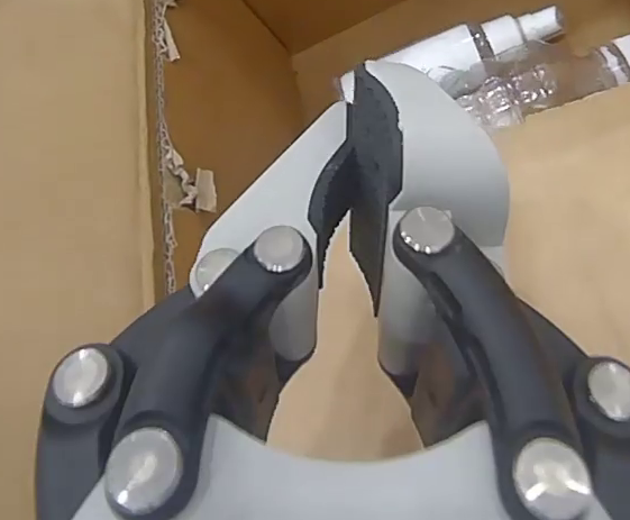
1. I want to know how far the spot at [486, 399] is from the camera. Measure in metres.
Its depth is about 0.073 m.
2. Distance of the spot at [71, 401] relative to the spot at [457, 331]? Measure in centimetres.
roughly 5.0 cm
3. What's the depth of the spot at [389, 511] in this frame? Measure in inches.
The camera is 2.6 in from the spot at [389, 511].
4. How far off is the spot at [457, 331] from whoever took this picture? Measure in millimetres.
Roughly 78 mm from the viewpoint.
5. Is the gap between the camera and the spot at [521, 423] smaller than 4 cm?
No.
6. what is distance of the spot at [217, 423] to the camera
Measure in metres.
Looks like 0.075 m.
